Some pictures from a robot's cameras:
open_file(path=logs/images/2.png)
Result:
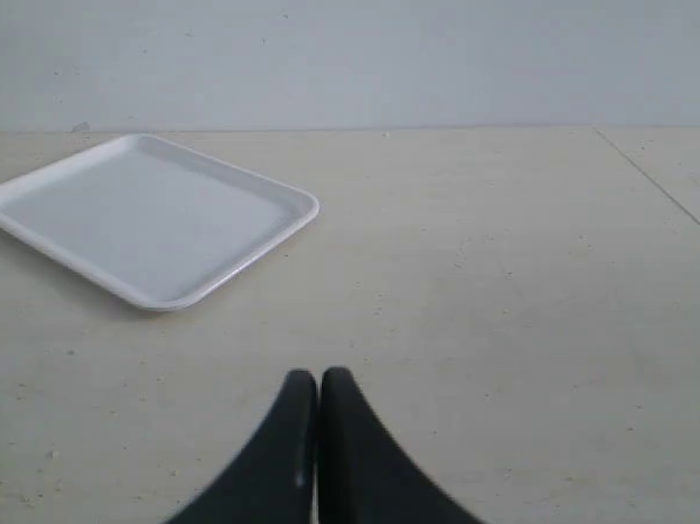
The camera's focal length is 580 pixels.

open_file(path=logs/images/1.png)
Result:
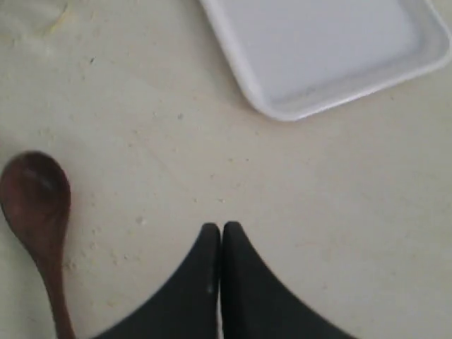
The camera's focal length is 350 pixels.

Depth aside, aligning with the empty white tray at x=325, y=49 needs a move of 9 centimetres to the right and 5 centimetres up.
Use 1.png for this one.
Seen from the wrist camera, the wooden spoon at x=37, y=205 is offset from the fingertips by 11 centimetres to the left.
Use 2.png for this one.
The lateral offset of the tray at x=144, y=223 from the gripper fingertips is 15 centimetres to the left.
